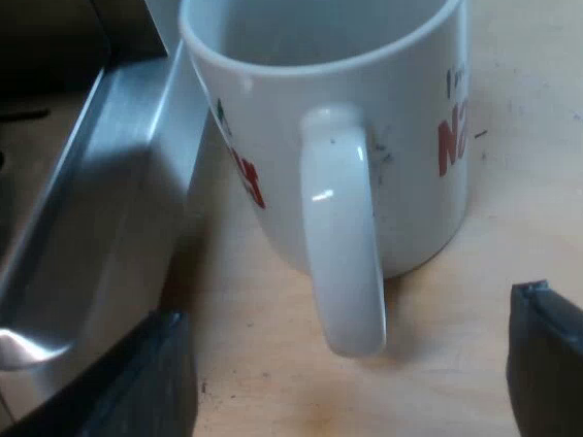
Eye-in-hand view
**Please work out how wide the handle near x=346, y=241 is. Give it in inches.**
Somewhere near 0.7in.

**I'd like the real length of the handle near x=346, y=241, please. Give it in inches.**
Somewhere around 2.6in.

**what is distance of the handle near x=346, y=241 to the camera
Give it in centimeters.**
Maybe 14.8cm.

